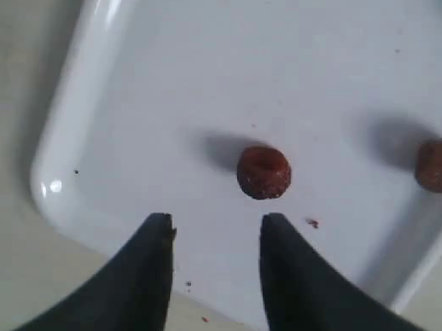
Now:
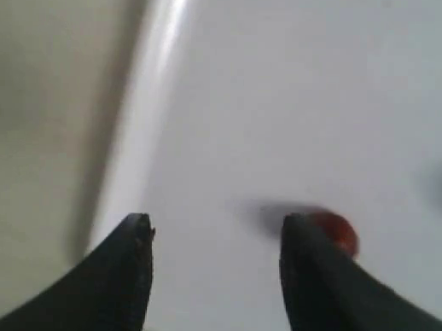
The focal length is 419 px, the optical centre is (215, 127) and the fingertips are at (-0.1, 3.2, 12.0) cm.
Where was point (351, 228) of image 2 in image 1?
[285, 160]
